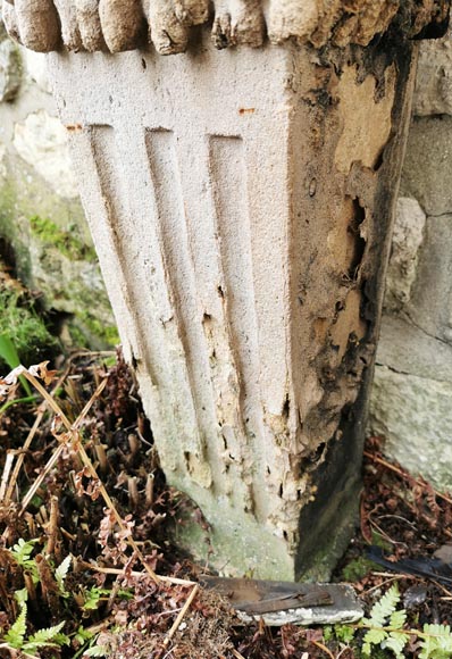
Seen from the camera, the vertical groove in stone at (240, 302) lies at a depth of 850 millimeters.
The estimated distance from the dead twig at (84, 457) to the green fern leaf at (17, 630) is 209 millimeters.
The segment joining the spot at pixel (42, 428) and the vertical groove in stone at (240, 302) has a length of 506 millimeters.
As for the dead twig at (84, 457) and the spot at pixel (375, 469), the farther away is the spot at pixel (375, 469).
Of the green fern leaf at (17, 630) and the spot at pixel (193, 61), the lower depth value goes to the spot at pixel (193, 61).
Measured in 3D, the distance from the spot at pixel (193, 61) to the stone block at (244, 274) is 202 millimeters.
Measured point to point, the spot at pixel (375, 469) and the spot at pixel (150, 363) are 349 millimeters apart.
The depth of the stone block at (244, 274) is 827 millimeters.
